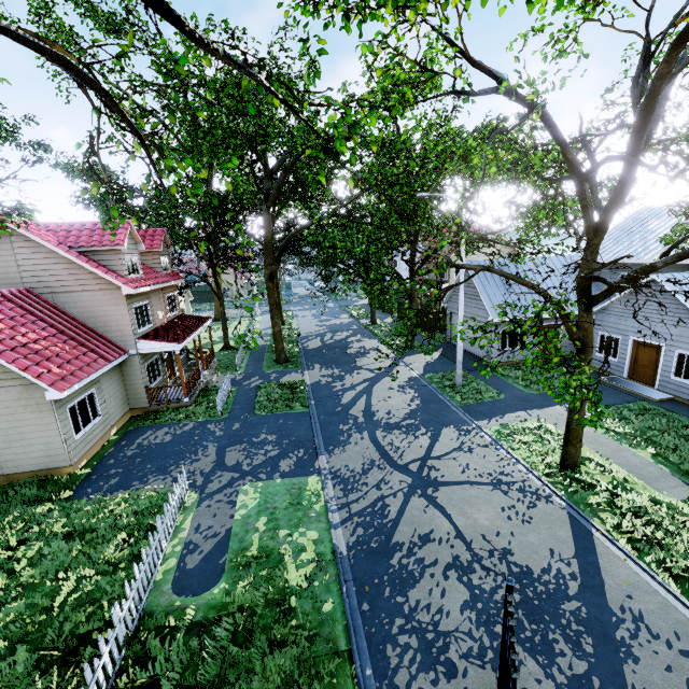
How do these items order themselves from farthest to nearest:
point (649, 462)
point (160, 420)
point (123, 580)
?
point (160, 420) → point (649, 462) → point (123, 580)

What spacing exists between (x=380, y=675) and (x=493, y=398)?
1343cm

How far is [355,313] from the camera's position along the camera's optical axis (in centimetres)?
4434

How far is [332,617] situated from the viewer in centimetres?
745

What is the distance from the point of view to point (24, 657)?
662 centimetres

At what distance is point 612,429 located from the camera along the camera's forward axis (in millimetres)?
13938

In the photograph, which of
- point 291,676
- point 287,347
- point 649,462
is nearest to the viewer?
point 291,676

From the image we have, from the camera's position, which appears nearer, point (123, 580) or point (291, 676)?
point (291, 676)

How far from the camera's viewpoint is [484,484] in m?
11.3

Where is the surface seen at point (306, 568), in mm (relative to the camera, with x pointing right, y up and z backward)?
(-957, -5620, -8625)

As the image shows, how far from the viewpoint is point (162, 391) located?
63.8ft

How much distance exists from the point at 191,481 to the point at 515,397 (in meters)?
15.1

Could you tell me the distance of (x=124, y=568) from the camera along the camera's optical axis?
8.77 meters

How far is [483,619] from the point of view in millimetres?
7227

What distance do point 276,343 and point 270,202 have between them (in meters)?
9.45

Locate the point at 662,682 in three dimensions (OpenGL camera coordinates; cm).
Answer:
(559, -594, -606)

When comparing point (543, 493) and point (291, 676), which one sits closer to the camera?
point (291, 676)

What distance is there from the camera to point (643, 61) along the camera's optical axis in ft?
25.3

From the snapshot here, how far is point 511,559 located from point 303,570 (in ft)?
17.1

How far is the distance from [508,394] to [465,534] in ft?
33.5

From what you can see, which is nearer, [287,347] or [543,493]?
[543,493]

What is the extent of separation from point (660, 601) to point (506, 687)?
5.40 m

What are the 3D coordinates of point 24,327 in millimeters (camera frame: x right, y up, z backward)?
(-12137, 632, -13055)
